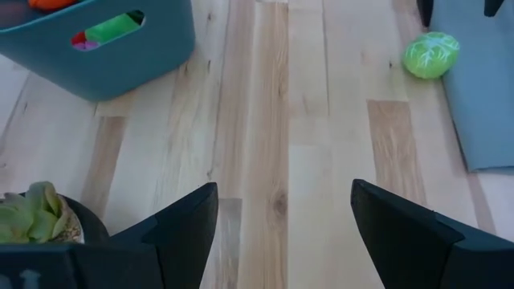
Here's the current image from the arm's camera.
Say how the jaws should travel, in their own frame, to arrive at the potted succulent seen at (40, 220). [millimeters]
left by 155 mm, then down by 48 mm, then forward by 46 mm
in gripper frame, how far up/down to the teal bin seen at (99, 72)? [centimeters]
up by 3.9 cm
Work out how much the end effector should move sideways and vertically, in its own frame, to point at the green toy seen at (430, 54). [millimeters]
right by 166 mm, then up by 54 mm
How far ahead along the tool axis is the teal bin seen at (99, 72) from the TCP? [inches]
6.2 in
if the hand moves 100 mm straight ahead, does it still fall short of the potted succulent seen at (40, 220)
no
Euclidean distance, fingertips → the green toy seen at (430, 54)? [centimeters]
25.6 cm
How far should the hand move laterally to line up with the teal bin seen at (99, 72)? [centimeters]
left by 16.3 cm
